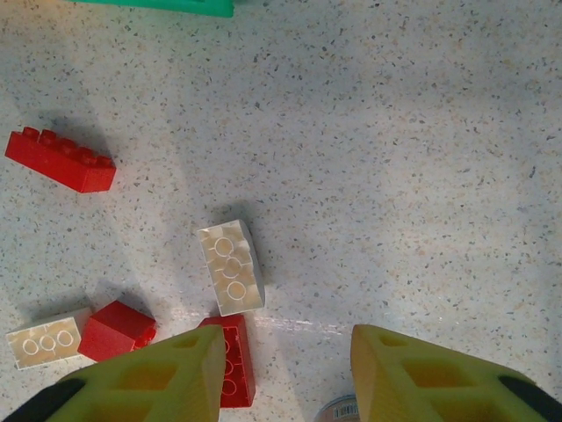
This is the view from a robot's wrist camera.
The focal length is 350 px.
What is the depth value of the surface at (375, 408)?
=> Its depth is about 71 mm.
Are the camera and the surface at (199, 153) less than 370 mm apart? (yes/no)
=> Yes.
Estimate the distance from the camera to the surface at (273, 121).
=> Roughly 244 mm from the viewpoint.
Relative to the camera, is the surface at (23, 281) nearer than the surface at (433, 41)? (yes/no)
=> No.
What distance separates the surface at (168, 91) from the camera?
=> About 251 mm.
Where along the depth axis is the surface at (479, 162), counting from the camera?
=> About 230 mm.
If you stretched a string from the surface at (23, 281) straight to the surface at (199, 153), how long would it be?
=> It comes to 191 mm.
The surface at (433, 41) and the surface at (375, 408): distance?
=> I'd say 231 mm.
